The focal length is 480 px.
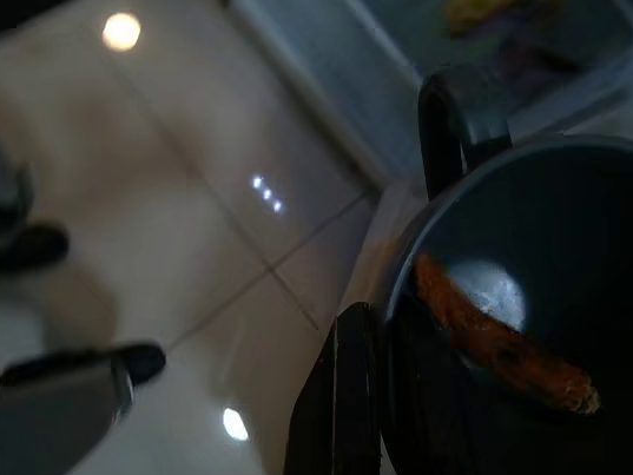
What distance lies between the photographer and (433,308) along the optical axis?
4.50 inches

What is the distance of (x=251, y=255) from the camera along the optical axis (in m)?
0.835

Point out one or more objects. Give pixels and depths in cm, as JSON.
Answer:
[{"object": "dark mug", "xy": [573, 343], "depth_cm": 14.8}]

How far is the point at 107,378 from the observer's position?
433mm

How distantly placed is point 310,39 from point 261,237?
34.8cm

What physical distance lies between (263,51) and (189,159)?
263 mm

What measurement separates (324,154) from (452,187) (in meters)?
0.810

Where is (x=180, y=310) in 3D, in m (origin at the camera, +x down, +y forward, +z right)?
(0.119, 0.792, -0.220)

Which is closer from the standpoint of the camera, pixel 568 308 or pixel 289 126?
pixel 568 308

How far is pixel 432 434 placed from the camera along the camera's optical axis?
6.9cm

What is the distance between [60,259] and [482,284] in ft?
2.478

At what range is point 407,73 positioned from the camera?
2.241 ft

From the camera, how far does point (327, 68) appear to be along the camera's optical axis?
31.91 inches

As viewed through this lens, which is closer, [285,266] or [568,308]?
[568,308]

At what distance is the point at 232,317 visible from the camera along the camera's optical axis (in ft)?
2.645

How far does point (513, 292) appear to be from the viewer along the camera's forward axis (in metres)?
0.149

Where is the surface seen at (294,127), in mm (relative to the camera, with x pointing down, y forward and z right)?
(-206, 895, -41)

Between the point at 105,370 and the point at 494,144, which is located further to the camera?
the point at 105,370
